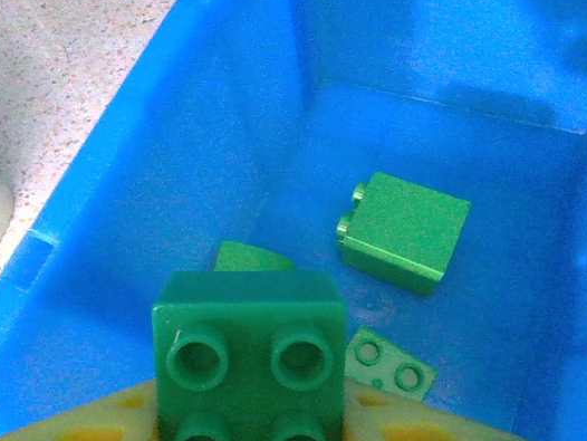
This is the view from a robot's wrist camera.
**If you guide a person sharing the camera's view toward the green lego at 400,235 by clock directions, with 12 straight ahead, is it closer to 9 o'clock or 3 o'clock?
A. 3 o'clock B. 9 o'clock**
A. 3 o'clock

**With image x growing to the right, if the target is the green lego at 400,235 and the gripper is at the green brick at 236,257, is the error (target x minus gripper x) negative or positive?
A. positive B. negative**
A. positive

